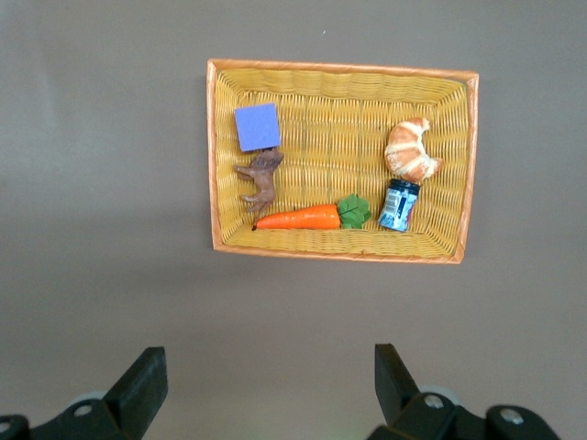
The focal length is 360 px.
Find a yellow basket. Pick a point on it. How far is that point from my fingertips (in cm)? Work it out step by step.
Where the fingertips would meet: at (272, 350), depth: about 16.4 cm
Yellow basket: at (339, 110), depth: about 56.8 cm
Ahead = object depth - fingertip depth = 56.8 - 16.4 = 40.4 cm
Right of the fingertips: about 8.2 cm
Down from the fingertips: about -23.8 cm
Distance = sqrt(ahead^2 + right^2 + down^2) = sqrt(40.4^2 + 8.2^2 + (-23.8)^2) = 47.6 cm
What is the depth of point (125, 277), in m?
0.617
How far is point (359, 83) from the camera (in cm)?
52.4
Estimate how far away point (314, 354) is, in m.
0.632
